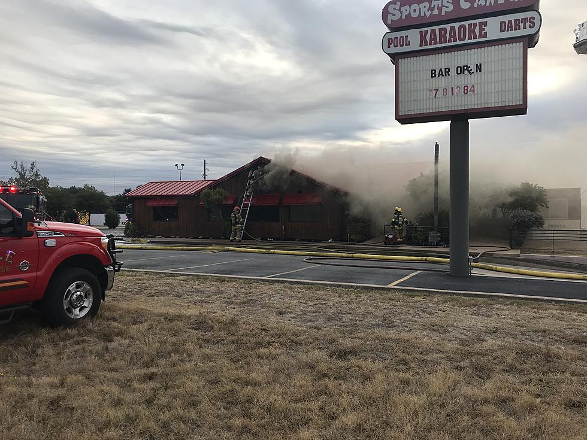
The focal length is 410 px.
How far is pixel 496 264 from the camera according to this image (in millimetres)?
14328

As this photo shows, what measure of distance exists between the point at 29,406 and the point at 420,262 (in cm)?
1259

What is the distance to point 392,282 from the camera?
31.0 feet

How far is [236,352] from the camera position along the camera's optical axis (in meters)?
4.69

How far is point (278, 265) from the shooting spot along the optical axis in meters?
13.0

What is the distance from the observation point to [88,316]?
5887 millimetres

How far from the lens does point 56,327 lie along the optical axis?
5.44 meters

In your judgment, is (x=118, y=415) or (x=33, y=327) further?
(x=33, y=327)

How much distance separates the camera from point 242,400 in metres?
3.49

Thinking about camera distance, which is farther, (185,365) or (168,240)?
(168,240)

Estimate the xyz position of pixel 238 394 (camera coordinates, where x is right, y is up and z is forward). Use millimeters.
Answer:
(-479, -1525, 3586)

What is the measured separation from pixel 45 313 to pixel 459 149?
32.7 feet

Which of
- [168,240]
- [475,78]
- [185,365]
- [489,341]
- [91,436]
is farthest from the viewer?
[168,240]

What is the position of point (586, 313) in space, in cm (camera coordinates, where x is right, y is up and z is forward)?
(470, -150, 657)

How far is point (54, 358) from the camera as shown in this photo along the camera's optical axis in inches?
177

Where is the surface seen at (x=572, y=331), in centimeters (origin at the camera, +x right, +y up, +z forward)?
(377, -151, 554)

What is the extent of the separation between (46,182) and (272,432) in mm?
56082

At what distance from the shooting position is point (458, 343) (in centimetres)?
503

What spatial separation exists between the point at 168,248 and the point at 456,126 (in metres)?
13.1

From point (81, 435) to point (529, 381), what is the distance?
3.89 m

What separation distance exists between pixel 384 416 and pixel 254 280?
6.87m

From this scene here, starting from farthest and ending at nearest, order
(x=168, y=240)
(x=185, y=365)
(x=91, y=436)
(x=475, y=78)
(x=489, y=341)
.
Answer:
1. (x=168, y=240)
2. (x=475, y=78)
3. (x=489, y=341)
4. (x=185, y=365)
5. (x=91, y=436)

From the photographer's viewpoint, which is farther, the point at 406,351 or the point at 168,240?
the point at 168,240
